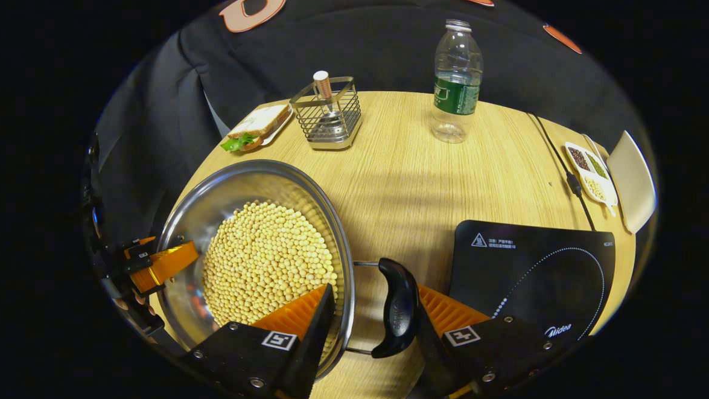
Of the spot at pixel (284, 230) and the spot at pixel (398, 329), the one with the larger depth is the spot at pixel (284, 230).
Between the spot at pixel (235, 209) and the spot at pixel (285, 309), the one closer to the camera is the spot at pixel (285, 309).
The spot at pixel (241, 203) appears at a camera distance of 217 millimetres.
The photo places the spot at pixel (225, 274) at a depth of 173 millimetres.
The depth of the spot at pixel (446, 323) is 64 millimetres.
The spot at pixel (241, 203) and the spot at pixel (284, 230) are 78 millimetres apart.
